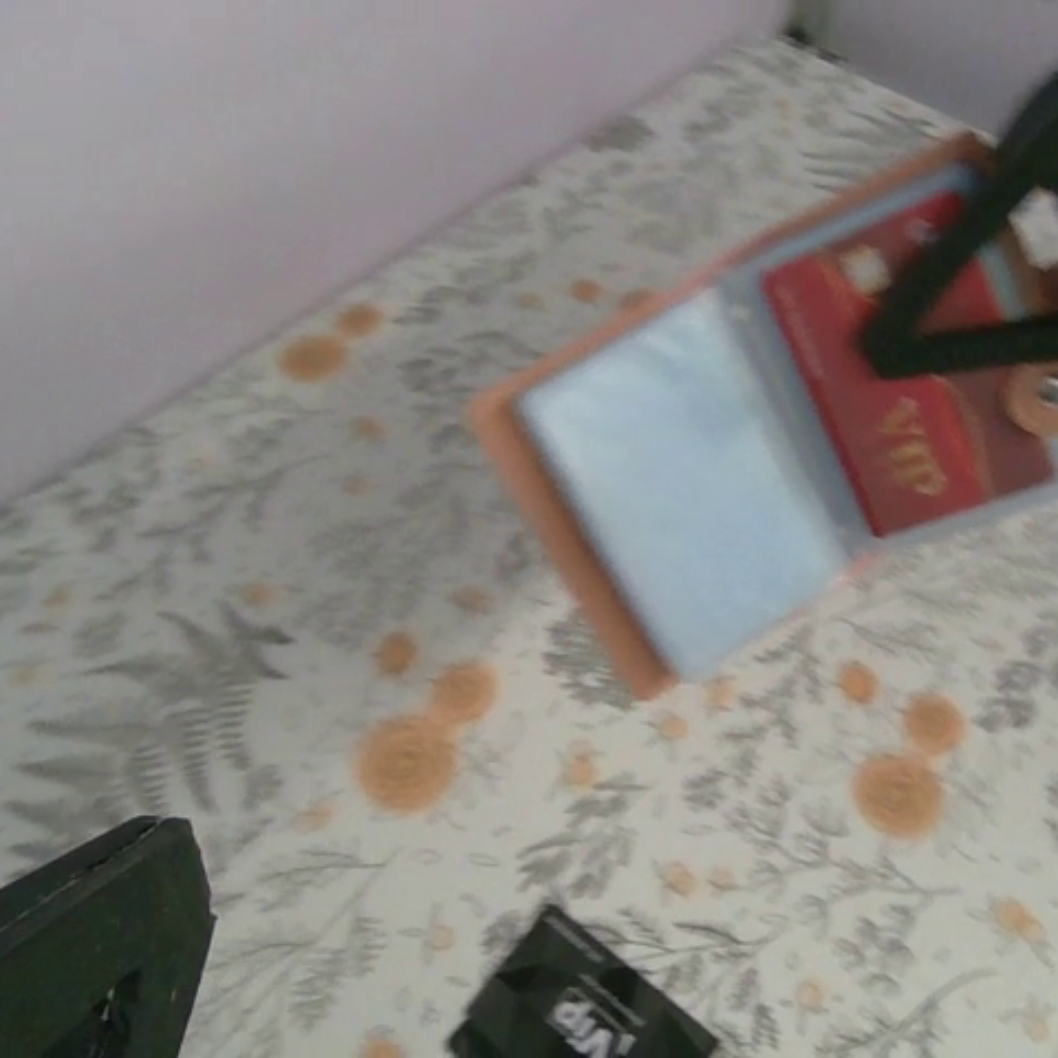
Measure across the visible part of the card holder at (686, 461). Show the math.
Physical span ~ 9.7 cm
Edges: (720, 260), (874, 555)
Span in the image = sqrt((874 - 720)**2 + (555 - 260)**2) = 333 px
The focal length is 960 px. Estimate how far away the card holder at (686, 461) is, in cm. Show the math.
Distance from the camera = focal length * physical span / span in the image = 960 * 9.7 / 333 = 28.0 cm
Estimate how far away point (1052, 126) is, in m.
0.21
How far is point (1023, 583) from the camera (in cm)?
49.4
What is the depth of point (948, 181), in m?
0.24
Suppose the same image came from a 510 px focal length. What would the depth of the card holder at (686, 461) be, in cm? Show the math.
Distance from the camera = focal length * physical span / span in the image = 510 * 9.7 / 333 = 14.9 cm
